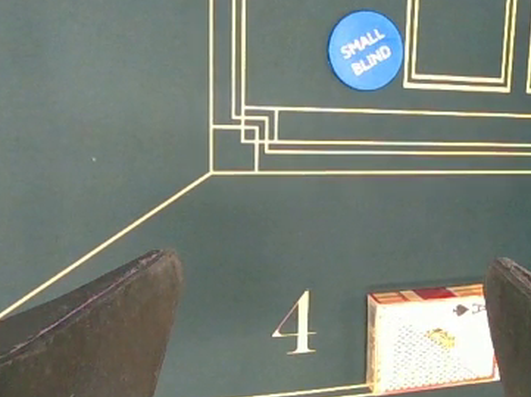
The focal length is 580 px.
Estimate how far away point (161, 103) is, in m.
0.335
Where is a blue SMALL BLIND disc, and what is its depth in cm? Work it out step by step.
Location: (366, 47)
Edge pixels: (365, 11), (365, 90)
Size in pixels = 90 − 11 = 79 px
Physical size ≈ 4.9 cm
Depth = focal length × physical size ÷ size in pixels = 580 × 4.9 ÷ 79 = 36.0 cm
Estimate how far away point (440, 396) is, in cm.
42.5
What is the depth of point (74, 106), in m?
0.322
